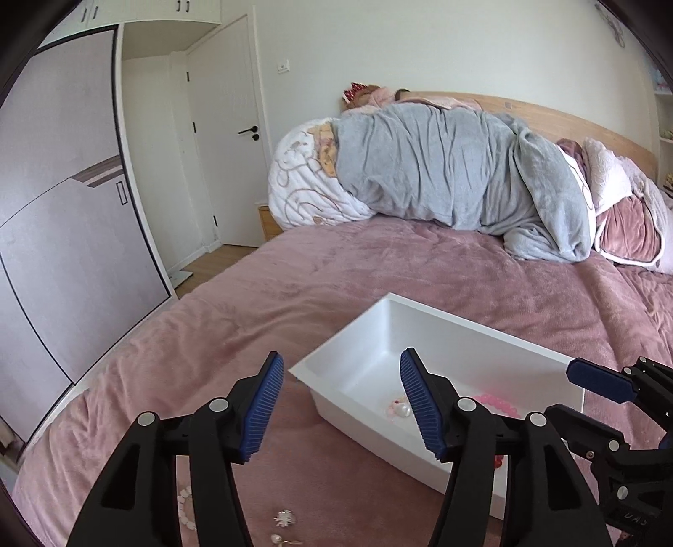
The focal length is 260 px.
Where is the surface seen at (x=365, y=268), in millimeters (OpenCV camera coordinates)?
(61, -51, 589)

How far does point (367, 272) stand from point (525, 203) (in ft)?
1.607

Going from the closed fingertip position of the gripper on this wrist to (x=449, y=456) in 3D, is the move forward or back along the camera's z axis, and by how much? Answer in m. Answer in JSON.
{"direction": "back", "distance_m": 0.070}

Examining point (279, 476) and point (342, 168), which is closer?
point (279, 476)

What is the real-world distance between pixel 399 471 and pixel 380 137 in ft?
2.671

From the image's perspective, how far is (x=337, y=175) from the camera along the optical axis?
73.2 cm

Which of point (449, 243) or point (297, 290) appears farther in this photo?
point (449, 243)

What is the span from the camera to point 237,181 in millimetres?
1853

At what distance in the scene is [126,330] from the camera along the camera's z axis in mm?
1142

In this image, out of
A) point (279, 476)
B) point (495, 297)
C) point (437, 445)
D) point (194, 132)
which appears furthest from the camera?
point (194, 132)

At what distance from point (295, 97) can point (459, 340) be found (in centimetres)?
165.7

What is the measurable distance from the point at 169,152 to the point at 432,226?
7.144 feet

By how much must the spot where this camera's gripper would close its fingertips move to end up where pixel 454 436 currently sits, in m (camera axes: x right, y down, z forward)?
(0.035, 0.009, -0.067)

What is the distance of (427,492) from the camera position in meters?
0.197

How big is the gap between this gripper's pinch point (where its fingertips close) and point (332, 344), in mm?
165

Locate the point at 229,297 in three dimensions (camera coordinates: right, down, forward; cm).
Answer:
(-22.2, 1.3, 48.9)

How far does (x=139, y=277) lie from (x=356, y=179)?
135.8cm

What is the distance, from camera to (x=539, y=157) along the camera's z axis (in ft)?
1.531

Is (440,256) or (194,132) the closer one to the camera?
(440,256)

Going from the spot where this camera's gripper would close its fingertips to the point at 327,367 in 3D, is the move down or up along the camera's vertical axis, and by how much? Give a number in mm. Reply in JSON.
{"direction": "down", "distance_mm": 57}

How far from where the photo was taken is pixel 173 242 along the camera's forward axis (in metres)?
1.924

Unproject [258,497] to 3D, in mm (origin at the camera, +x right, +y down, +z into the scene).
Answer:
(-87, 222, 202)

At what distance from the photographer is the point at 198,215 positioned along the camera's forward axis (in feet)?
6.918

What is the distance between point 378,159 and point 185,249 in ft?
6.767

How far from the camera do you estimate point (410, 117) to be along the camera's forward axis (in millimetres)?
677

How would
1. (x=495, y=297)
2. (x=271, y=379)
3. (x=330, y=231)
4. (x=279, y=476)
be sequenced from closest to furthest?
(x=271, y=379) < (x=279, y=476) < (x=495, y=297) < (x=330, y=231)

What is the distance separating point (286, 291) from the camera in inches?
20.40
